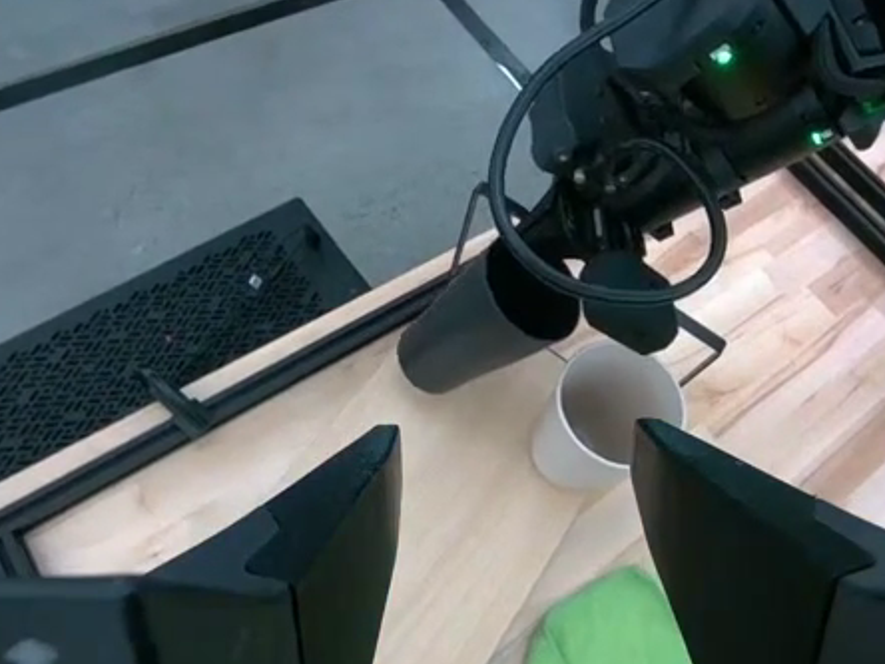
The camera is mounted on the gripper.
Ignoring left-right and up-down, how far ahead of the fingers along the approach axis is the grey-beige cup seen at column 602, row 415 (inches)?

Approximately 13.2 inches

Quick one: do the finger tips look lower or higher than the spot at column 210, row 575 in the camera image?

Higher

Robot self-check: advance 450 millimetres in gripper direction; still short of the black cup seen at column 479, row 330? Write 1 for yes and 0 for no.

0

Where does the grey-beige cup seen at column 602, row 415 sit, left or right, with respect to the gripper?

Right

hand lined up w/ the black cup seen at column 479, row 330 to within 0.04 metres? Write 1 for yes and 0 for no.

0

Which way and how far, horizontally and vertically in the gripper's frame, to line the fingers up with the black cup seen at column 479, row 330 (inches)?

0.2 inches to the right, 3.1 inches down

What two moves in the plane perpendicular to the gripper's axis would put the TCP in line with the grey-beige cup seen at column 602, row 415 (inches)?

3.9 inches to the right, 6.4 inches down

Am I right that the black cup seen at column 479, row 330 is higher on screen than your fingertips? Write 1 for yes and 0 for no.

1

